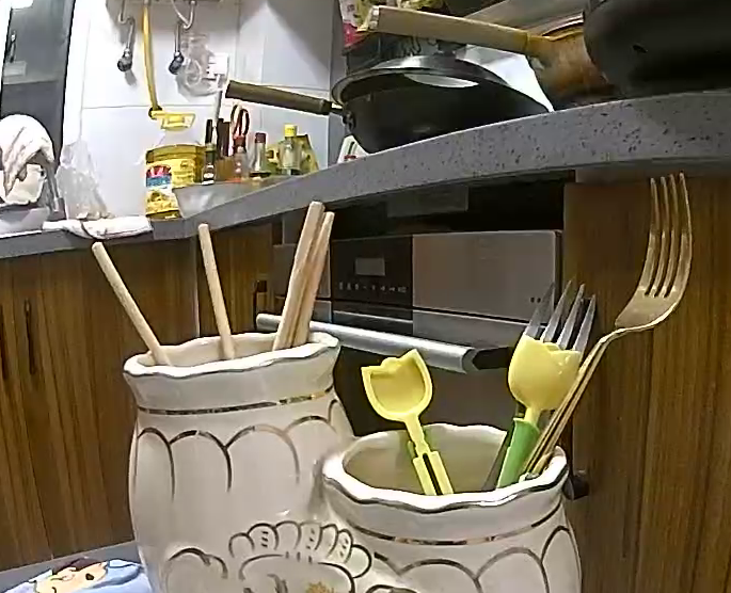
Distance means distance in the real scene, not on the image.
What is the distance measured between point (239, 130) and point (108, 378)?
2.574ft

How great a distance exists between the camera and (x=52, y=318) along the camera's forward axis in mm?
1270

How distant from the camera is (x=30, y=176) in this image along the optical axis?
1.612 m

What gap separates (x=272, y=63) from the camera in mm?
1802

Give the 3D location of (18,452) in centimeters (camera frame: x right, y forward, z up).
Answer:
(-74.8, 123.4, -28.0)

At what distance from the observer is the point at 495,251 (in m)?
0.551

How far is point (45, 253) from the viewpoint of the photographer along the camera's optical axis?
125.6 centimetres

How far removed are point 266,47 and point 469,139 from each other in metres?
1.432

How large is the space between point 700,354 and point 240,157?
5.019 feet

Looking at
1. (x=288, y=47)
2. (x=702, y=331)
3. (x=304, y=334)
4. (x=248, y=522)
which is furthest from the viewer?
(x=288, y=47)

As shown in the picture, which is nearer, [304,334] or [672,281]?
[672,281]

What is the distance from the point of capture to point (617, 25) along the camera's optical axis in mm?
368

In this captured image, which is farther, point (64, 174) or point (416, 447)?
point (64, 174)

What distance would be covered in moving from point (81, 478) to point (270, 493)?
128.2cm

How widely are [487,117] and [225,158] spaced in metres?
0.911

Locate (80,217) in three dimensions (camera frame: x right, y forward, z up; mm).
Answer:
(-784, 1696, 253)

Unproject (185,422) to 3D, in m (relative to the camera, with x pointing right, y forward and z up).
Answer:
(-0.061, 0.212, -0.040)

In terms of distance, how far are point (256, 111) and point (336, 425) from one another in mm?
1655

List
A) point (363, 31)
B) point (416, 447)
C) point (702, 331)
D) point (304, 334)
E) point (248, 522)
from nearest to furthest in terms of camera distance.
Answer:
point (248, 522)
point (416, 447)
point (304, 334)
point (702, 331)
point (363, 31)

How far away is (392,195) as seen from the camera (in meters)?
0.682

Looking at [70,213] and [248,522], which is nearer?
[248,522]

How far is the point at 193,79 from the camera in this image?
1.900m

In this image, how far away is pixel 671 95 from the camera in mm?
362
